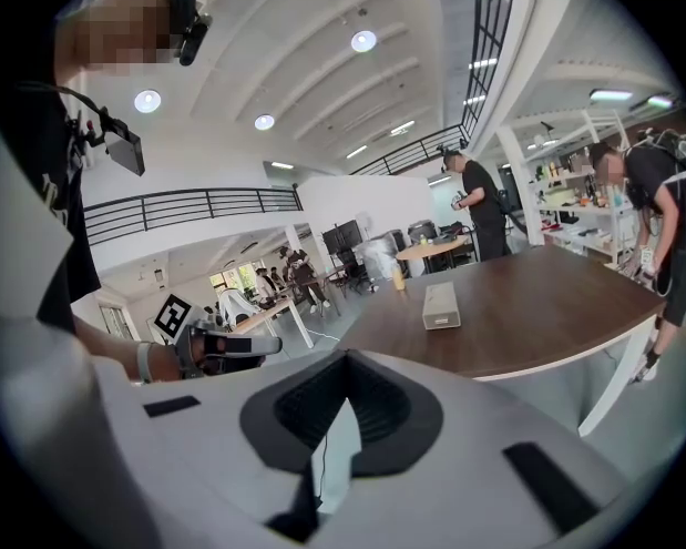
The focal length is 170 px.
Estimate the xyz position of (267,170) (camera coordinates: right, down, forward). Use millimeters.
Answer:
(-2618, -3588, 4948)

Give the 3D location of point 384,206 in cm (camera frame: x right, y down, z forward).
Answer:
(104.7, -173.0, 402.8)

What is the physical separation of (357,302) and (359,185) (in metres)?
3.107

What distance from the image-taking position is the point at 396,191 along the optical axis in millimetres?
3798

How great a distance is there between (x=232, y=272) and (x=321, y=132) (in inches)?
267.57

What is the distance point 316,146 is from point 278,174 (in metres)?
2.263

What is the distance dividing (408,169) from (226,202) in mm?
5430

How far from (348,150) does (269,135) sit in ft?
10.363

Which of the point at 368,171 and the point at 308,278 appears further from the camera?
the point at 368,171

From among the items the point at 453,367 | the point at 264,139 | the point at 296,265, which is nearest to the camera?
the point at 453,367

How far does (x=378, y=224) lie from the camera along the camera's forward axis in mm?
4198

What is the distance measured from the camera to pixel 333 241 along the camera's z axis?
15.953ft

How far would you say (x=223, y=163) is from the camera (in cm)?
358.7

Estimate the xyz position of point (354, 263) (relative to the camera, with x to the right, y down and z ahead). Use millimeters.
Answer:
(285, -286, 4275)

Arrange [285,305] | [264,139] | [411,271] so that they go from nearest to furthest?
[285,305], [411,271], [264,139]

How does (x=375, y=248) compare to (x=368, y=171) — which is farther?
(x=368, y=171)

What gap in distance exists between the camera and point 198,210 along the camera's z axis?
3.094m

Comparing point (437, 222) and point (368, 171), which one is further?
point (368, 171)

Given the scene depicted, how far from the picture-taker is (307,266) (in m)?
3.562

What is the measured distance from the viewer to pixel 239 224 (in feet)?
12.365

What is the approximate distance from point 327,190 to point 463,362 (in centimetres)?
525.4

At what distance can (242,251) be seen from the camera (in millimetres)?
5426

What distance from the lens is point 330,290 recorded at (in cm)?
505.1
